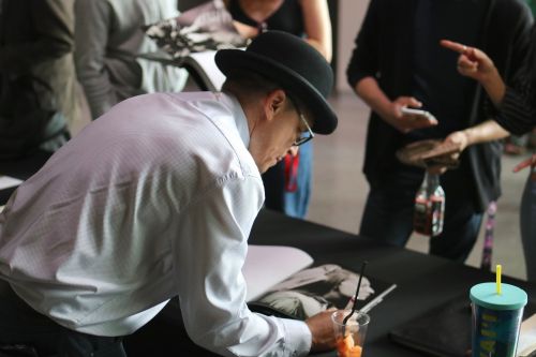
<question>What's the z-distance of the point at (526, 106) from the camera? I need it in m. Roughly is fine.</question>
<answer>Estimated at 3.15 m.</answer>
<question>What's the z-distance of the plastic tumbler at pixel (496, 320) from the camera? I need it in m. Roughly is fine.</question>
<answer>Estimated at 2.14 m.</answer>
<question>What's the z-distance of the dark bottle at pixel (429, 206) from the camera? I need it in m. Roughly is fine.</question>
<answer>Estimated at 2.98 m.</answer>
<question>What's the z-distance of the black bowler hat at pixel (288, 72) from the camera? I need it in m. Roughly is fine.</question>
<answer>Estimated at 2.22 m.</answer>
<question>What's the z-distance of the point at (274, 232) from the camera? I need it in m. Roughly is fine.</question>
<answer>Estimated at 3.09 m.</answer>
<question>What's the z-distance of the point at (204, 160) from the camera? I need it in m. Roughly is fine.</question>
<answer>Estimated at 2.15 m.</answer>
